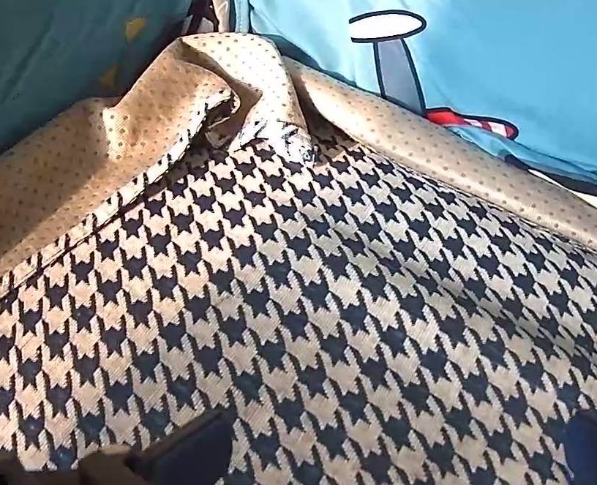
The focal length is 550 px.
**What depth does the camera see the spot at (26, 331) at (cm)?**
27.0 centimeters.

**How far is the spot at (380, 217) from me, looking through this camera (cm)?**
34.7 centimeters.

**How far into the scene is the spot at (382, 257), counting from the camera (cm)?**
31.8 centimeters.

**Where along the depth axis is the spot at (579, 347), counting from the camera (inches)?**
11.0 inches.

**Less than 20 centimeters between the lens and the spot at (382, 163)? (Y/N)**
N.

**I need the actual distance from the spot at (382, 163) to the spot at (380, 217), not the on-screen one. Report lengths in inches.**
2.5 inches.

